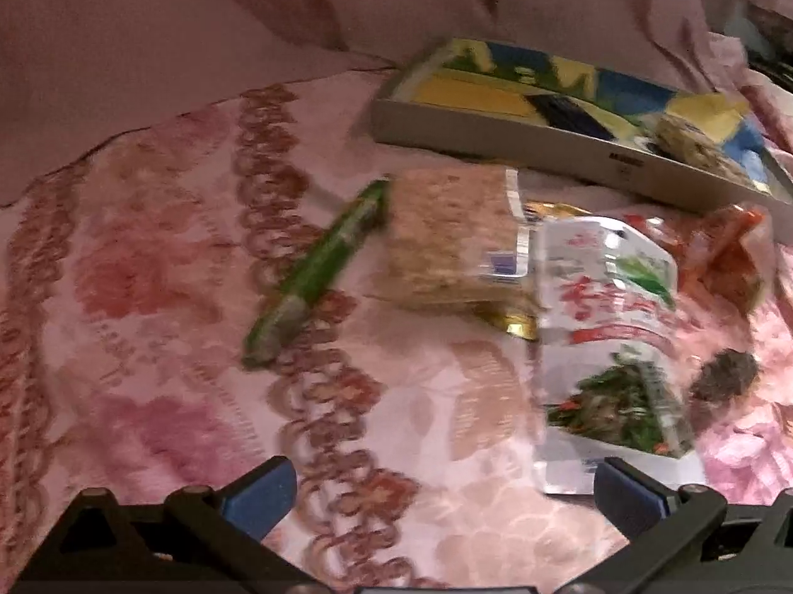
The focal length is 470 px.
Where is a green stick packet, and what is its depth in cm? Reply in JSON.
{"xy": [316, 264], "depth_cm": 22.9}
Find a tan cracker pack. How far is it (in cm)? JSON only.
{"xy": [451, 239], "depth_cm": 23.4}
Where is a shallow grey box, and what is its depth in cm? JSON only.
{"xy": [568, 147], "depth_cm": 29.5}
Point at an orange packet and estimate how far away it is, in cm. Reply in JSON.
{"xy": [729, 251], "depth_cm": 26.5}
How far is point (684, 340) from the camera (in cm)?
24.8
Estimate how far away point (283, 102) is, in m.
0.339
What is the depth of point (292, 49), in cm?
40.8
